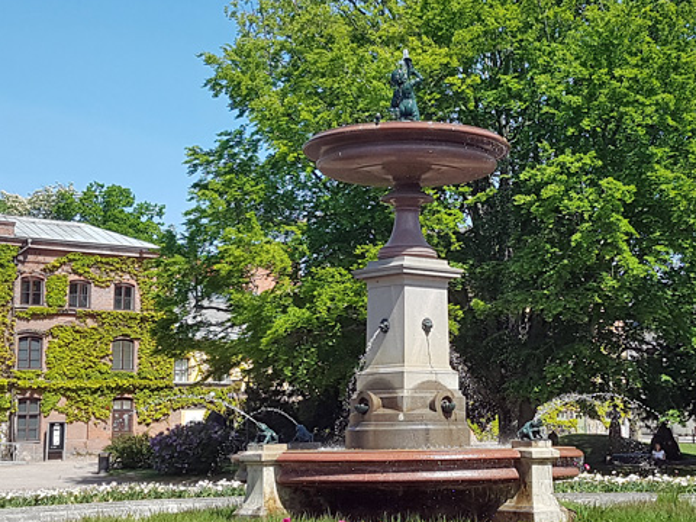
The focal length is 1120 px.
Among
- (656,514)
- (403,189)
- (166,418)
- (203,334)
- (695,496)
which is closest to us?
(656,514)

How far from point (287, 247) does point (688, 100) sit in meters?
9.96

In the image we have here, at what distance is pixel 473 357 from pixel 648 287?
516 centimetres

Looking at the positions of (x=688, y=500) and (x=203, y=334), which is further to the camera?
(x=203, y=334)

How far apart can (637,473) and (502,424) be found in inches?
147

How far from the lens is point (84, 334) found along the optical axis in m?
48.4

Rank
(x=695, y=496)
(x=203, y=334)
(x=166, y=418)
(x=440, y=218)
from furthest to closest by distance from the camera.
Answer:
(x=166, y=418) > (x=203, y=334) > (x=440, y=218) > (x=695, y=496)

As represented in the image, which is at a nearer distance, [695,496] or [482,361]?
[695,496]

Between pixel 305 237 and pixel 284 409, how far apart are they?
8.42 meters

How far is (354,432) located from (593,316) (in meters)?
14.2

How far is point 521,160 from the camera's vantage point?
91.0 feet

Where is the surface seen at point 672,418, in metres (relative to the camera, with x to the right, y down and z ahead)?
(9.58, 4.65, 32.28)

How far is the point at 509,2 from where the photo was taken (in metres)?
28.3

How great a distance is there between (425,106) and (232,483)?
998cm

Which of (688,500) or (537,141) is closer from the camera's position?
(688,500)

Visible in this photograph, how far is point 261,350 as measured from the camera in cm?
2630

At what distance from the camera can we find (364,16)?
30.7 meters

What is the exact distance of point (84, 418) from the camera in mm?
48066

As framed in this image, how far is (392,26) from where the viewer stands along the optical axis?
91.7ft

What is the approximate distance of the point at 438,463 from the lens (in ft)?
39.3

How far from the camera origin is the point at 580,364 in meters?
26.2

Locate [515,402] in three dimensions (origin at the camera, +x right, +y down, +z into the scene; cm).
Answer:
(418, 352, 2761)

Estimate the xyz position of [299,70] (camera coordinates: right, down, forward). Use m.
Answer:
(-1.18, -4.82, 28.92)
